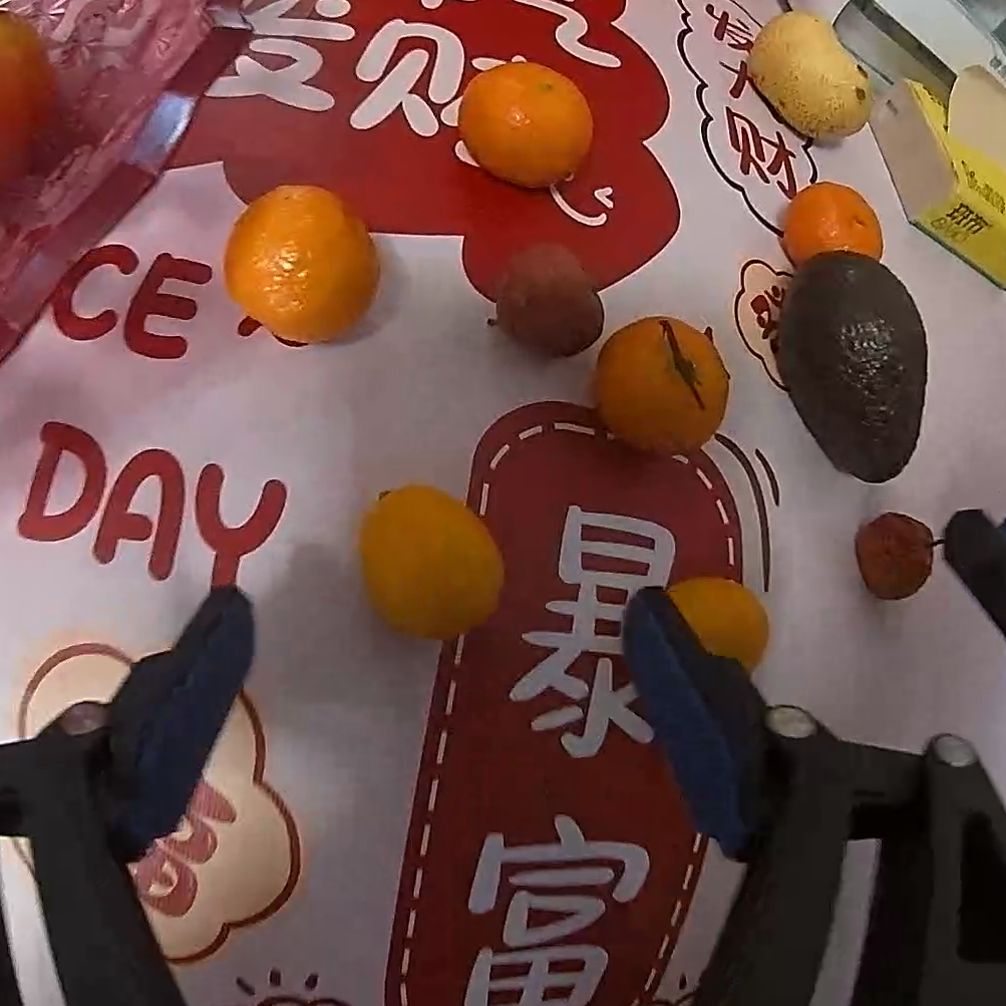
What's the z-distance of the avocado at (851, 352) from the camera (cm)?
The depth of the avocado at (851, 352) is 16.4 cm.
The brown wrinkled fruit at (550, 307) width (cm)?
The width across the brown wrinkled fruit at (550, 307) works out to 2.8 cm.
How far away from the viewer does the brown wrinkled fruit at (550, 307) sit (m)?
The brown wrinkled fruit at (550, 307) lies at roughly 0.160 m from the camera.
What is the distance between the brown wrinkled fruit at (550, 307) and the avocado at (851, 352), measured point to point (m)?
The brown wrinkled fruit at (550, 307) and the avocado at (851, 352) are 0.104 m apart.
